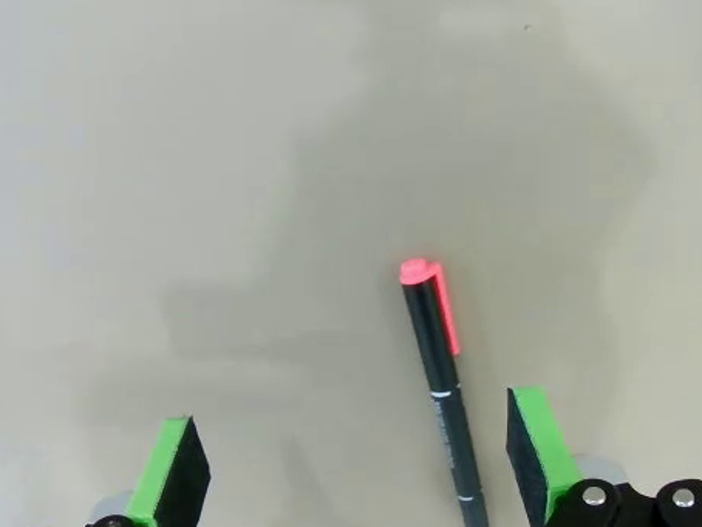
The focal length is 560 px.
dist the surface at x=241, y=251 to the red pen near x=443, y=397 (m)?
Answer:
0.087 m
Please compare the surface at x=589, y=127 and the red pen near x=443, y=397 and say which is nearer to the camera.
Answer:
the surface at x=589, y=127
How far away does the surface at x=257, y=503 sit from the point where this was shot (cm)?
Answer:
23.4 cm
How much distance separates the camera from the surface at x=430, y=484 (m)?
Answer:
0.218 m
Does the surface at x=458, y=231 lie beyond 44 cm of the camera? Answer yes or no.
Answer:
no
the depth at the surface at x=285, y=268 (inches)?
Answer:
7.6 in
